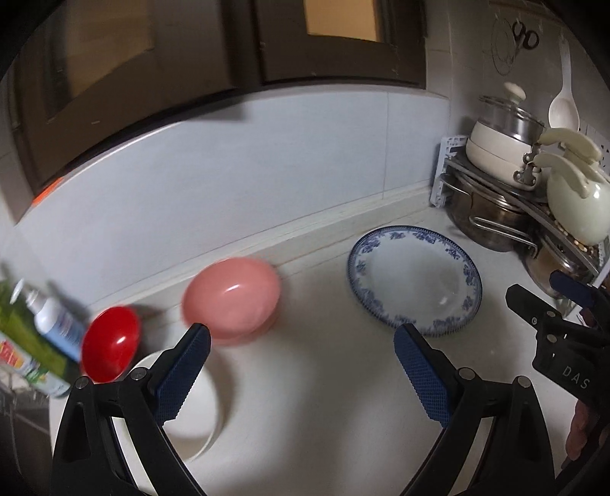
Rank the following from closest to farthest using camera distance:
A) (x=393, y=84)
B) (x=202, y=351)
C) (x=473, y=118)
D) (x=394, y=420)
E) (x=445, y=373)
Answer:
(x=445, y=373) < (x=202, y=351) < (x=394, y=420) < (x=393, y=84) < (x=473, y=118)

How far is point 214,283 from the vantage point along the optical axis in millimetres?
290

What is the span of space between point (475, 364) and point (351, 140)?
1.083 ft

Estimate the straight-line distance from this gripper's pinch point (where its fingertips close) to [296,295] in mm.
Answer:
179

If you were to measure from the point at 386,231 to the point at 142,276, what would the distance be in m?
0.381

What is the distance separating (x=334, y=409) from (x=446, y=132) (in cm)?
49.5

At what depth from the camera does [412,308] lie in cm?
27.3

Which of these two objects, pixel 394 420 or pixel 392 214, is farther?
pixel 392 214

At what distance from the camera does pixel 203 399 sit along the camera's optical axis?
0.693ft

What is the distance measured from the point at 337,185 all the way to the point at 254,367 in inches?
10.43

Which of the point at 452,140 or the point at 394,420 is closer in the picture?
the point at 394,420

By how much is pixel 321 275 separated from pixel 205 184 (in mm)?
196

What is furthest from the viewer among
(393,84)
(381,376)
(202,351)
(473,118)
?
(473,118)

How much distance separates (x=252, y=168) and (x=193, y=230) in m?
0.106

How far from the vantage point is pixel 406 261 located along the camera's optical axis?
0.332 metres

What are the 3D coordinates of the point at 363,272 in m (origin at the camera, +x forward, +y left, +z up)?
(0.314, -0.085, -0.019)

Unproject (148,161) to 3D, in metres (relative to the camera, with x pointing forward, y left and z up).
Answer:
(0.194, 0.164, 0.104)

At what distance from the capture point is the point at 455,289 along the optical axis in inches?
11.16

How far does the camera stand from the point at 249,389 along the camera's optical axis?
0.220 metres

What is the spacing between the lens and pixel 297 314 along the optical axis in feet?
0.941

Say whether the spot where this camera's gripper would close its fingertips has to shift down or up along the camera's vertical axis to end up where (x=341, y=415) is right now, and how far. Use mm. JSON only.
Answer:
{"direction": "down", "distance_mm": 120}

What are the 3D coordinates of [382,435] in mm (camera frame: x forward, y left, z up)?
(171, -78, -171)

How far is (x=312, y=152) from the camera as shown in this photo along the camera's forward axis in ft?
0.908

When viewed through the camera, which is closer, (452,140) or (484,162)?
(484,162)

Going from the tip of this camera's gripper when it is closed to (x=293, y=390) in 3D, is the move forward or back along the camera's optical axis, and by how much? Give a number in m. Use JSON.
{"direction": "forward", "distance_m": 0.087}

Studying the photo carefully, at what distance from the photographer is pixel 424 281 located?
0.302 meters

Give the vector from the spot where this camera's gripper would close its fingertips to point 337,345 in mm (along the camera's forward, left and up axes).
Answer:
(121, -40, -63)
